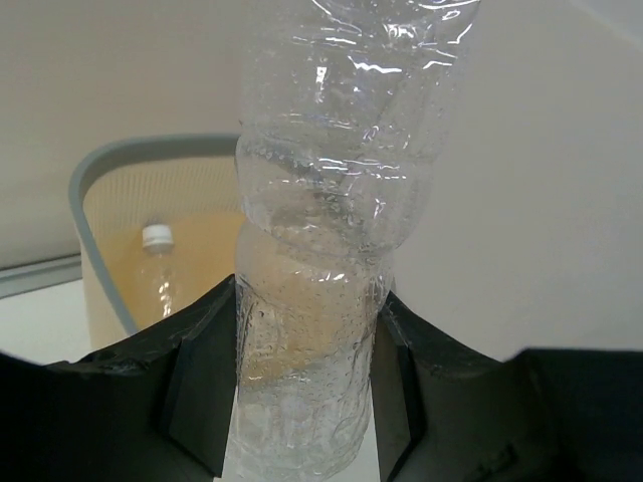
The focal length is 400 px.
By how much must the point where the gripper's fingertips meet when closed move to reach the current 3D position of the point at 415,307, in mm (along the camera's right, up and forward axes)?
(189, -106, 618)

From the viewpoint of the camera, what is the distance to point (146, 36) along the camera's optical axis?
0.38m

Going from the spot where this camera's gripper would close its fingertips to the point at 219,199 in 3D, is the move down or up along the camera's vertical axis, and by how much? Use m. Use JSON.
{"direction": "up", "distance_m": 0.066}

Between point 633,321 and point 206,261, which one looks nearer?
point 206,261

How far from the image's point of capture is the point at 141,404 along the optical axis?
0.06 m

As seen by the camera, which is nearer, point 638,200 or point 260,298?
point 260,298

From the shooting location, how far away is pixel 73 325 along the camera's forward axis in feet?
1.66

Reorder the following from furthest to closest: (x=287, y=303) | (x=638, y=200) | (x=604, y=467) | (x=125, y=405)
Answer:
(x=638, y=200) → (x=287, y=303) → (x=125, y=405) → (x=604, y=467)

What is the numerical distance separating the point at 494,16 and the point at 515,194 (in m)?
0.25

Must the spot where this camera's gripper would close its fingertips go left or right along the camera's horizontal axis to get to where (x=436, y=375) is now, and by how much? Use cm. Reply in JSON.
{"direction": "right", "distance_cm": 2.4}

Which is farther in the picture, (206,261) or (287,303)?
(206,261)

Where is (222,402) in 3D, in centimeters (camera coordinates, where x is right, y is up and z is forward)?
(-2.9, -4.6, 11.4)

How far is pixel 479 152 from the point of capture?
1.998ft

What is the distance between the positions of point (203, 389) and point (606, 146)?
22.56 inches

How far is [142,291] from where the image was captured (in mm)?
375

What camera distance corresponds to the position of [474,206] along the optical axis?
0.63 metres

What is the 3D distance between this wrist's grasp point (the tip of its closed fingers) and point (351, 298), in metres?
0.03

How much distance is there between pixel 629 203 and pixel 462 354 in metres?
0.54

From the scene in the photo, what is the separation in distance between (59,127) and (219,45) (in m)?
0.19

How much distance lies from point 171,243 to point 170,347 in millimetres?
342

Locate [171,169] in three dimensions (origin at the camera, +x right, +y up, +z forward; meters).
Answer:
(-0.140, 0.070, 0.366)

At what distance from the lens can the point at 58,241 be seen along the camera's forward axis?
0.52 meters

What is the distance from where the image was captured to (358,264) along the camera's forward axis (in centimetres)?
12.8

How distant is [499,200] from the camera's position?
1.976 ft

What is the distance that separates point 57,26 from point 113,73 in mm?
61

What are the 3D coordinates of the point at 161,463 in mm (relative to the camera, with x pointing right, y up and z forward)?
(-31, -42, 75)

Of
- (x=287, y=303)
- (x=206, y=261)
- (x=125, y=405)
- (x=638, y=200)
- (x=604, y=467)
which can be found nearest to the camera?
(x=604, y=467)
